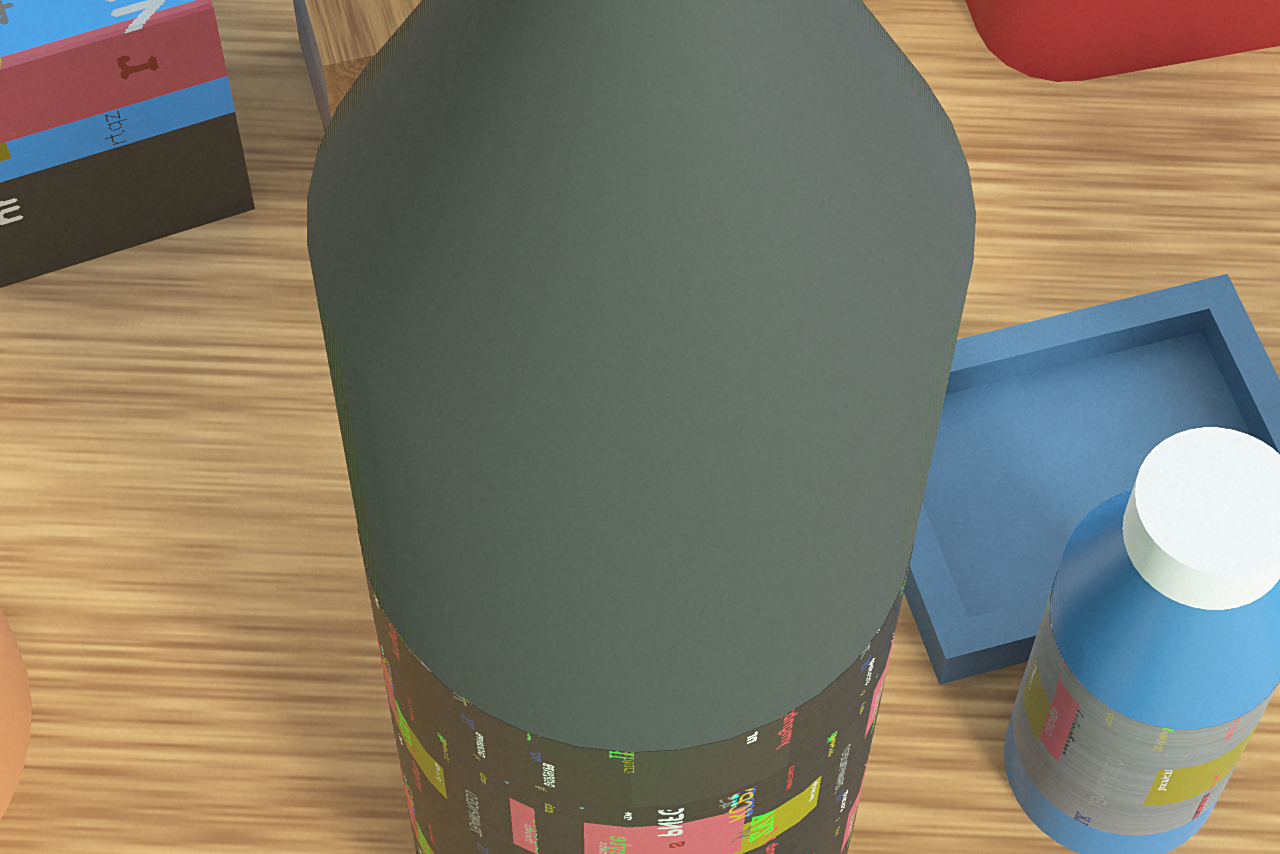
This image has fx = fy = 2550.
Kindly provide the distance between the point at (646, 215) and the bottle near (1153, 651). Use a full sentence.

Measured in 3D, the distance from the point at (646, 215) to the bottle near (1153, 651) is 8.0 inches.

What's the distance to the point at (1140, 31) from the camera position? Use a full sentence.

The range from the camera to the point at (1140, 31) is 24.8 inches.

Which of the two, the bottle near (1153, 651) or the point at (7, 94), is further from the camera? Use a full sentence.

Of the bottle near (1153, 651) and the point at (7, 94), the one sitting further away is the point at (7, 94).

